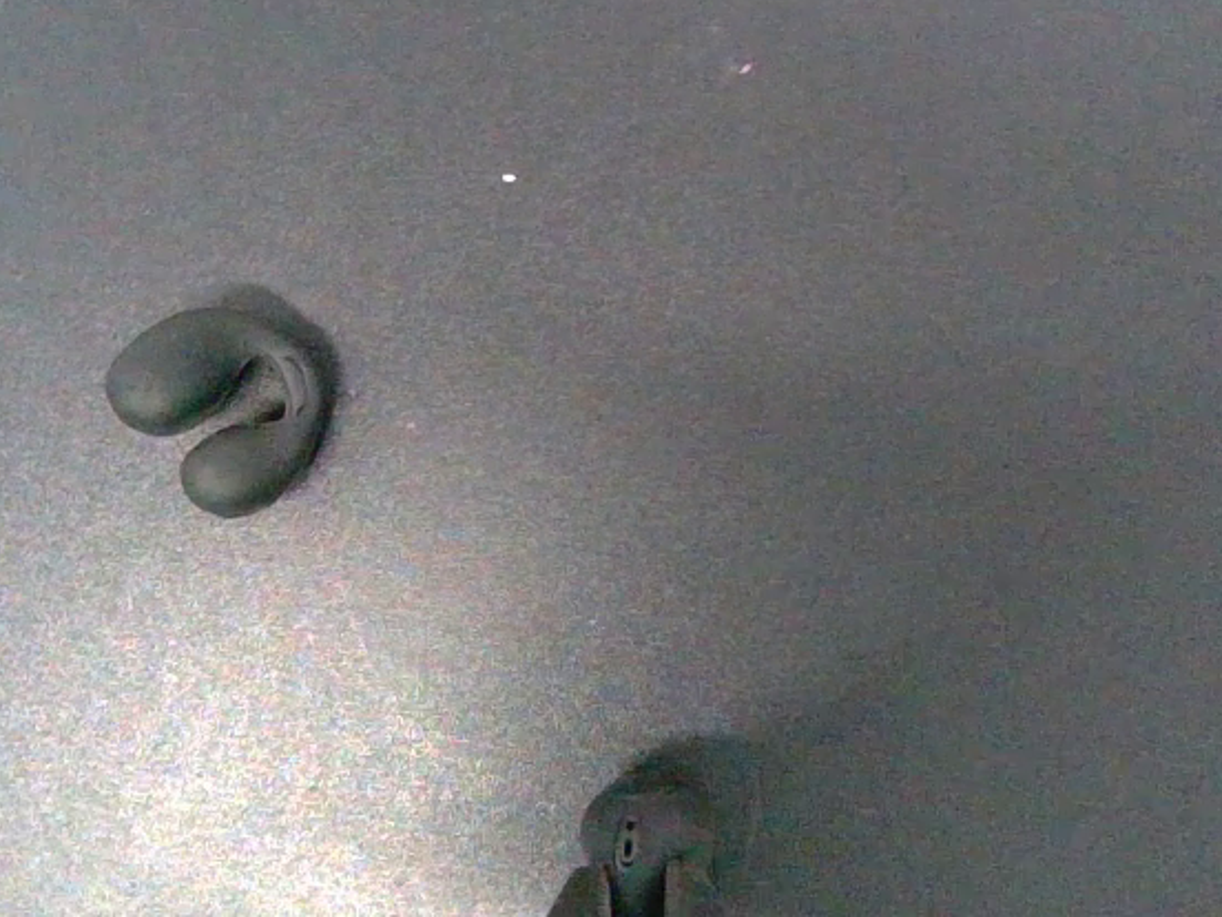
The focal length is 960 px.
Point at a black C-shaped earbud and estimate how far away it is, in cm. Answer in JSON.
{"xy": [184, 364], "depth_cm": 11.9}
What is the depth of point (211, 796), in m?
0.126
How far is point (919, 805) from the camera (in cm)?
11.8
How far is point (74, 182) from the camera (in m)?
0.134
